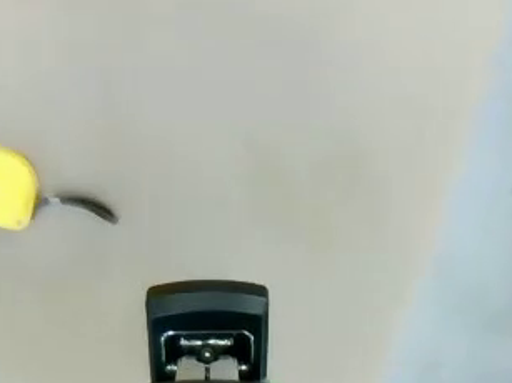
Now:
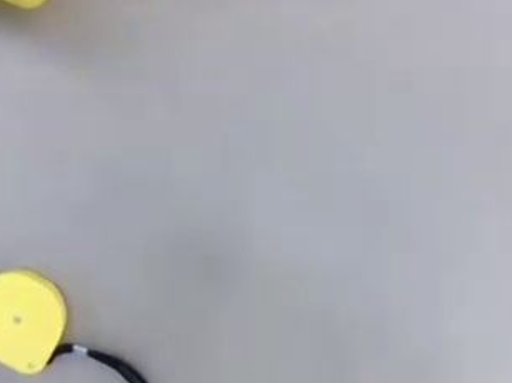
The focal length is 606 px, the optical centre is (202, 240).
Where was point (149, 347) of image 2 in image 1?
[105, 182]
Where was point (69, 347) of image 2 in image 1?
[45, 200]
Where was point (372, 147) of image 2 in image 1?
out of view
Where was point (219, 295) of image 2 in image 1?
[150, 128]
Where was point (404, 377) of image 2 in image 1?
[324, 162]
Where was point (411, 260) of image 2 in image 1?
[304, 64]
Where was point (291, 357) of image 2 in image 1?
[221, 164]
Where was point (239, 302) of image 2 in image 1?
[167, 129]
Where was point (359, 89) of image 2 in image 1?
out of view
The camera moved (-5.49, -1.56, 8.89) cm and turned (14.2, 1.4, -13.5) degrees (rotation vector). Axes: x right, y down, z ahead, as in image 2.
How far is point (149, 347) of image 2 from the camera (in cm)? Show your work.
In image 1: (105, 182)
Lens distortion: small
Corrected for the turn = (105, 182) rotated by (-14.2, -1.4, 13.5) degrees = (88, 309)
Parallax in x = 88 − 149 = -61 px
Pixels from centre = 88 − 202 = -114 px
Depth = (focal length × move right − pixels from centre × move ahead) ÷ parallax = (606 × (-5.49) − (-114) × 8.89) ÷ (-61) = (-3326.94 − (-1013.46)) ÷ (-61) = -2313.48 ÷ (-61) = 37.9 cm
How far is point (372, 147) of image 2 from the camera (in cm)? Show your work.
In image 1: out of view, so can't triangulate
Estimated depth ≈ 38.6 cm
